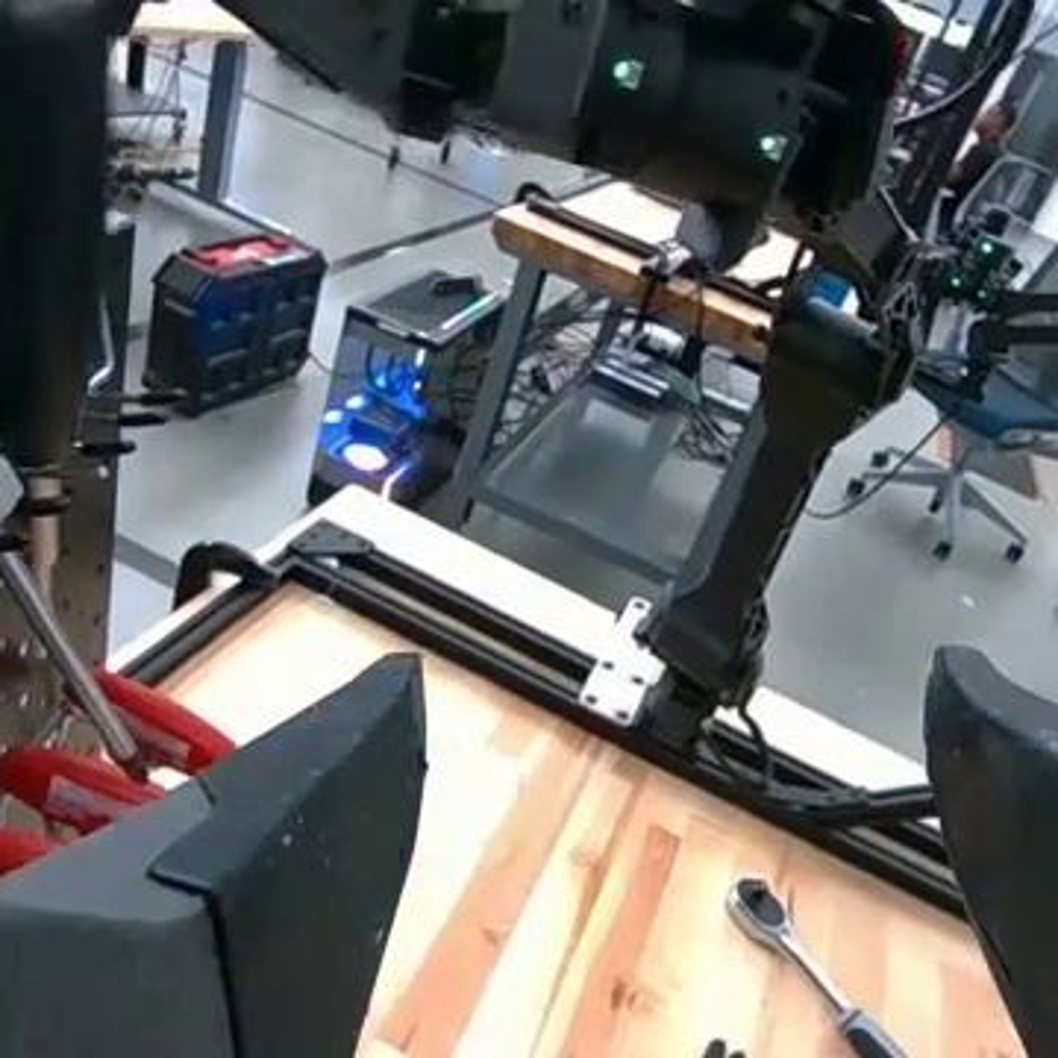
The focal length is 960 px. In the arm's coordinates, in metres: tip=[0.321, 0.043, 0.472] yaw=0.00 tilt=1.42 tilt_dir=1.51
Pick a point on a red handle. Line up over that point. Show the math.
Red handle: pixel (74, 789)
Where the gripper would land: below the image
Gap right in the image ≈ -0.122 m
Gap up in the image ≈ 0.145 m
Image right, in the arm's axes = (cos(yaw), sin(yaw)) = (cos(0.00), sin(0.00)) = (1.000, 0.000)
Image up, in the arm's axes = (-sin(yaw), cos(yaw)) = (0.000, 1.000)
Move = gap right × image right + gap up × image up = -0.122 × (1.000, 0.000) + 0.145 × (0.000, 1.000) = (-0.122, 0.145) m
Target = tip + move = (0.321, 0.043) + (-0.122, 0.145) = (0.199, 0.188) m
Distance to move = √((-0.122)² + 0.145²) = 0.189 m
Lined up before moving (within 0.02 m)? 0.189 ≥ 0.02, so no
